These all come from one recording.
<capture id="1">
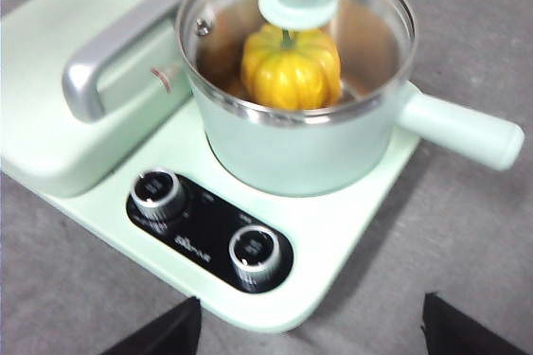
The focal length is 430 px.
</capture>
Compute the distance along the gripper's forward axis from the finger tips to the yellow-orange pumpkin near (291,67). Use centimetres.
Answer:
The yellow-orange pumpkin near (291,67): 23.2cm.
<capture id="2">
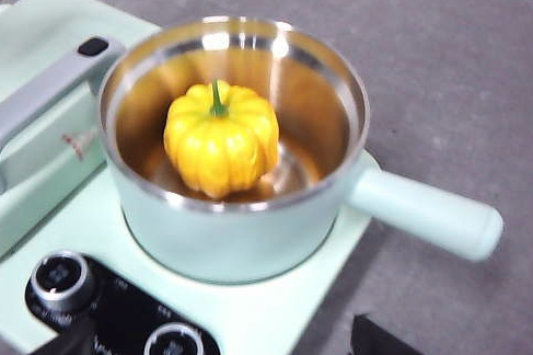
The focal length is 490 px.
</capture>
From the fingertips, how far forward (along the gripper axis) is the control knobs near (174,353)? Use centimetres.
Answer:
Still 11.9cm.
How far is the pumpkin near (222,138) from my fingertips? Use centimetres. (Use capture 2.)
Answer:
Around 20.9cm to the pumpkin near (222,138).
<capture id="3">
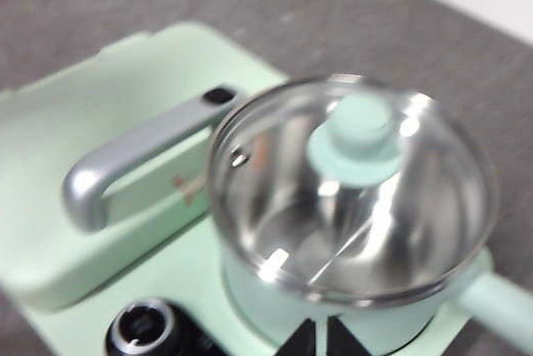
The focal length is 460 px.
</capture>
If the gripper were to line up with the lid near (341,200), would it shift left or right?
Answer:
Right, that's it.
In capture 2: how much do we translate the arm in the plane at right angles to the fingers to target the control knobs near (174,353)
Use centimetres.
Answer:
Slide 2.6cm left and 9.5cm down.
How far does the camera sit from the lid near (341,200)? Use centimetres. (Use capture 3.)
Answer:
Around 30.0cm.
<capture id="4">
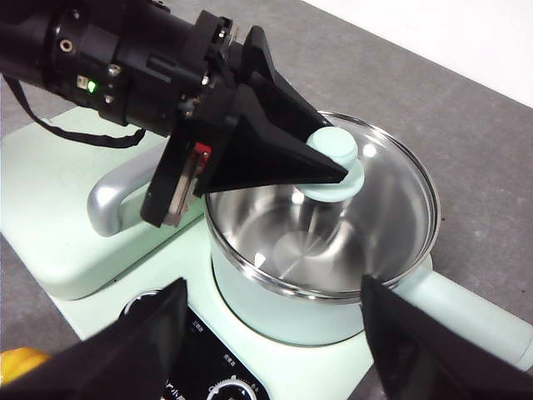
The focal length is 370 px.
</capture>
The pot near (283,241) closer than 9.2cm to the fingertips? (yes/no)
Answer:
no
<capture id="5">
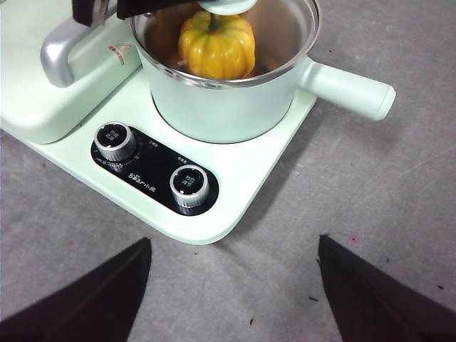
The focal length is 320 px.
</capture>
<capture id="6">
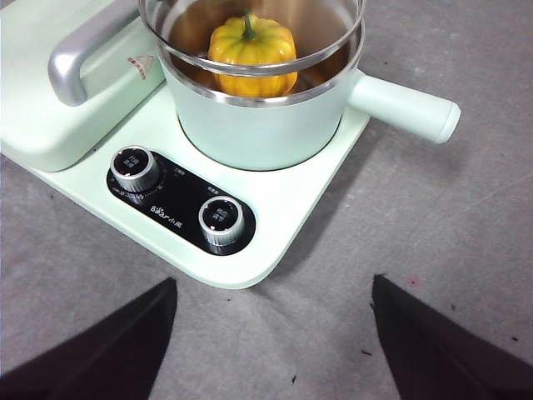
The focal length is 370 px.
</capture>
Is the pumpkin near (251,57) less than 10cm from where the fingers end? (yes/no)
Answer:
no
